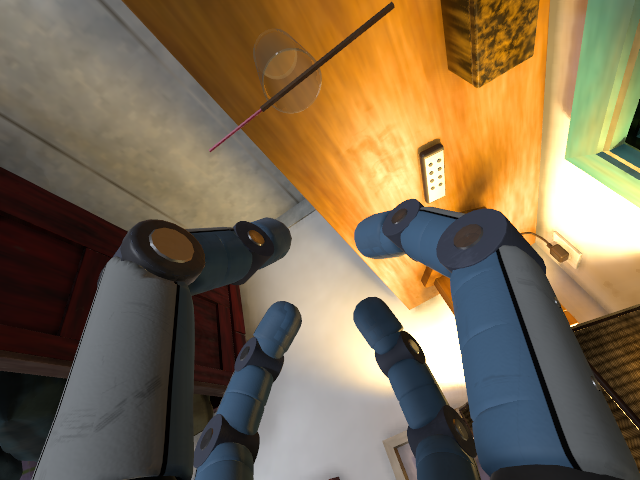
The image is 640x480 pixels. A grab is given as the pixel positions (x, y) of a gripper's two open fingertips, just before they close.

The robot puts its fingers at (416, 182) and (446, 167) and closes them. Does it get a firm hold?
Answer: Yes

